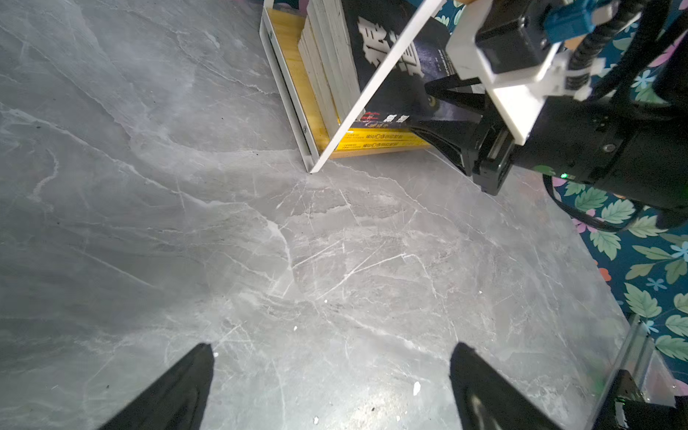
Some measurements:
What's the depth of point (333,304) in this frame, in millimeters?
260 mm from the camera.
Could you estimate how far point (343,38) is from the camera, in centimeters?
About 23.8 cm from the camera.
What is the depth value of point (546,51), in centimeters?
The depth is 13.8 cm.
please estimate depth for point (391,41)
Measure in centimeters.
The depth is 27.2 cm.
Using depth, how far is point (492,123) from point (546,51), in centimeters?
Roughly 6.5 cm.
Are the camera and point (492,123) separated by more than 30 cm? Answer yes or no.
no
